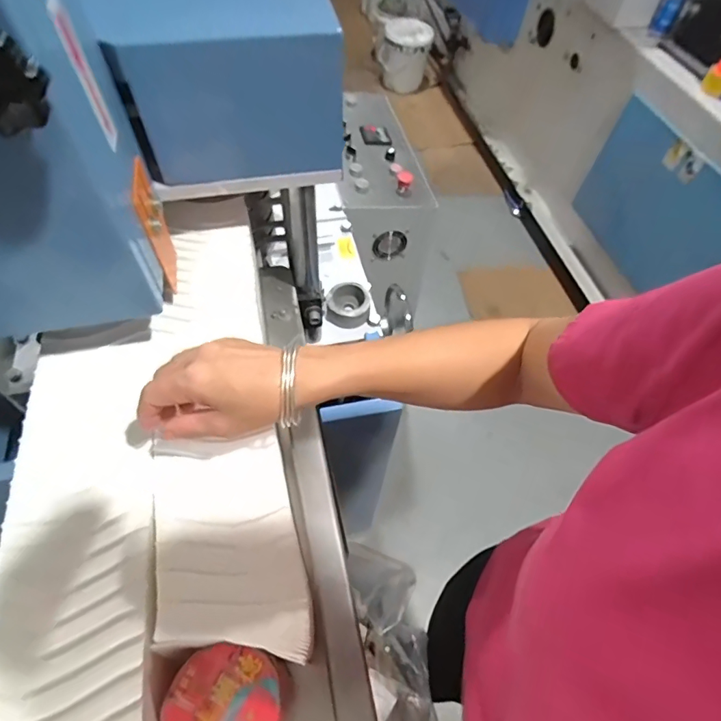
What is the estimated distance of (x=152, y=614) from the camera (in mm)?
342

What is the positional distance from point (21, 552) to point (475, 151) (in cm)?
248.6

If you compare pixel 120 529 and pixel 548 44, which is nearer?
pixel 120 529

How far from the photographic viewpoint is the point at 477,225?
2002 millimetres

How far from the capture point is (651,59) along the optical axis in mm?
1380

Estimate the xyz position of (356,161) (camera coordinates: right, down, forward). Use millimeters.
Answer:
(-11, -473, 1092)

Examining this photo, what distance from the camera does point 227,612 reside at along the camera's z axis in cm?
34.4

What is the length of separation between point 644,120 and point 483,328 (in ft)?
4.12

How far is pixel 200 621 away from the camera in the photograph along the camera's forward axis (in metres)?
0.34

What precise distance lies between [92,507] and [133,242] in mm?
222

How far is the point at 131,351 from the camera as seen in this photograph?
47.7 centimetres

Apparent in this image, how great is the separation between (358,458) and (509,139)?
1.67 m

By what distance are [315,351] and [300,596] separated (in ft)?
0.62

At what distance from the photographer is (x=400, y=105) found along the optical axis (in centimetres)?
253.0

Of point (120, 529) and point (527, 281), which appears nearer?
point (120, 529)

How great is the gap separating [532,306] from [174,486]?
2.02m

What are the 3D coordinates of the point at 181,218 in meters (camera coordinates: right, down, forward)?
(-0.214, -0.170, 0.551)

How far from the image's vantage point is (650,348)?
242 millimetres

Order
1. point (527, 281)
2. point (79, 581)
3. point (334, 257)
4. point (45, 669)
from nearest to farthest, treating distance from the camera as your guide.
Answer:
point (45, 669) < point (79, 581) < point (334, 257) < point (527, 281)

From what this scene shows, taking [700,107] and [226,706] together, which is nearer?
[226,706]

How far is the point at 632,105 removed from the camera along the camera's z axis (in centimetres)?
125.1

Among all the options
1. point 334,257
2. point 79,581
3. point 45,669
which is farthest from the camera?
point 334,257

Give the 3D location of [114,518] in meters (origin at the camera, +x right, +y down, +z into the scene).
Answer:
(-0.201, 0.129, 0.376)
